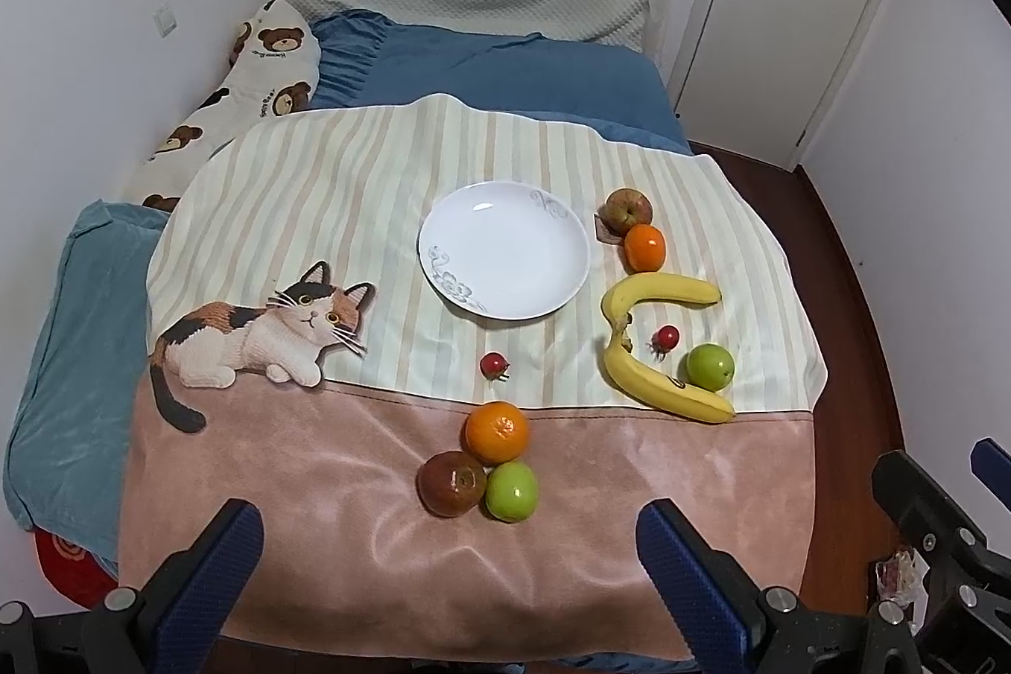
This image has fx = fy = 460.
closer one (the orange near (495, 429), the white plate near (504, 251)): The orange.
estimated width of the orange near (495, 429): 5.6 cm.
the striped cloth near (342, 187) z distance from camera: 50.9 cm.
